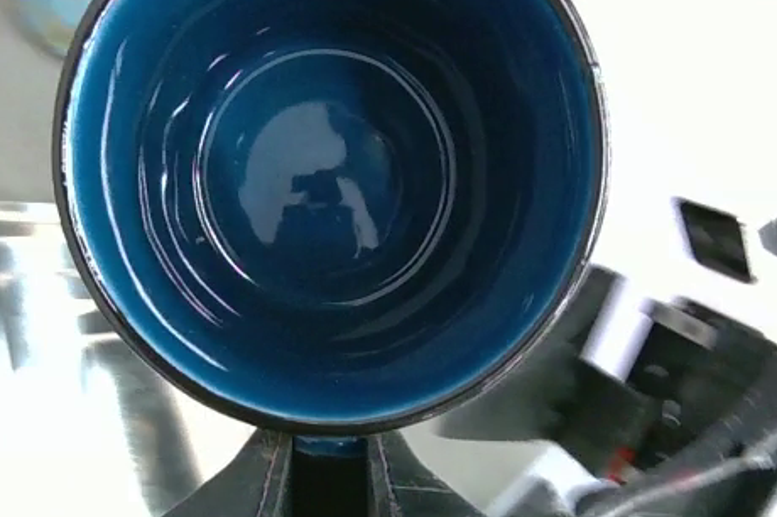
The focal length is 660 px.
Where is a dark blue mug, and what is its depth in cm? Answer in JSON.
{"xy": [330, 141], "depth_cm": 14.0}
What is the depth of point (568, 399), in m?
0.351
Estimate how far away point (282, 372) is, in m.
0.128
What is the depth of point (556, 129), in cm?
11.2
